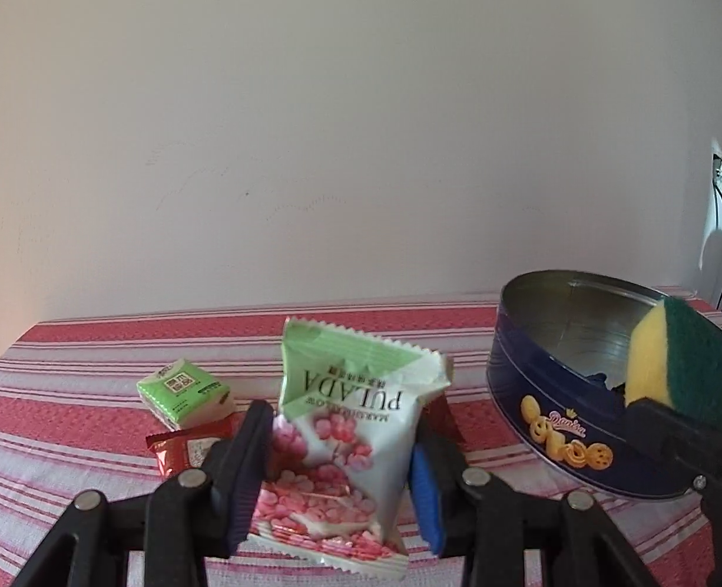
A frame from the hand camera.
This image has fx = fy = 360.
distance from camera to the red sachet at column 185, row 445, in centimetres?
15.8 cm.
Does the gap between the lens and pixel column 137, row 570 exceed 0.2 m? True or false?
False.
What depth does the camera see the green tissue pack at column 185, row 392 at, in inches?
7.9 in.
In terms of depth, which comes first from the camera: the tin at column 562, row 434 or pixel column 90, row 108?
The tin at column 562, row 434.
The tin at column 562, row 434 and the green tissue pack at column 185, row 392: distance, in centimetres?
22.4 cm.
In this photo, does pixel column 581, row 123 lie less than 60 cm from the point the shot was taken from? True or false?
True.
